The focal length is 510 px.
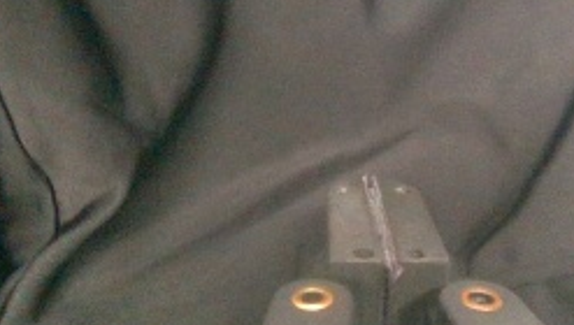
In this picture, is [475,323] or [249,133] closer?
[475,323]

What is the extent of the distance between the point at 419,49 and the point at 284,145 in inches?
1.77

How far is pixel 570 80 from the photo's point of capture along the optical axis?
0.455ft

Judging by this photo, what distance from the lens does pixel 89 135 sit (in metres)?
0.125

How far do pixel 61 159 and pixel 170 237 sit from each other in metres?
0.032

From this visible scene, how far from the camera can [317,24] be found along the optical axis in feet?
0.438

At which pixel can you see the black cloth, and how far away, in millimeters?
(291, 59), 134 millimeters

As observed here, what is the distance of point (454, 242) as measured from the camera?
136mm

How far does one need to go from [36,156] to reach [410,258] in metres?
0.091

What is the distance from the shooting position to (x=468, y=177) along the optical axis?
13.5cm

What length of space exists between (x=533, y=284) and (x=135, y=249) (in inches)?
4.28

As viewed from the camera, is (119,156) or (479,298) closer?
(479,298)

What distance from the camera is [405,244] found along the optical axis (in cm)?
8.3

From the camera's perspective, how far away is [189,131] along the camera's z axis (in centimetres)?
13.3

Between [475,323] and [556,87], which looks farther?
[556,87]

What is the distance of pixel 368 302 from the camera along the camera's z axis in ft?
0.265

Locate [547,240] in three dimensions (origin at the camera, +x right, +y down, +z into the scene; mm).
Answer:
(75, 22, 140)

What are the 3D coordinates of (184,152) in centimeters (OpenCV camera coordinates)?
(-2.6, -0.3, 13.3)
